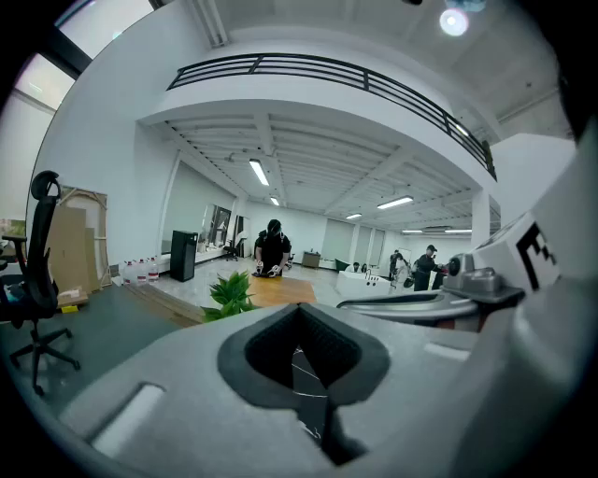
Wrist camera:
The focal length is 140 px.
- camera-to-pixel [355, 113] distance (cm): 103
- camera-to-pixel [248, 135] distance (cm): 194
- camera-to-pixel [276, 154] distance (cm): 239
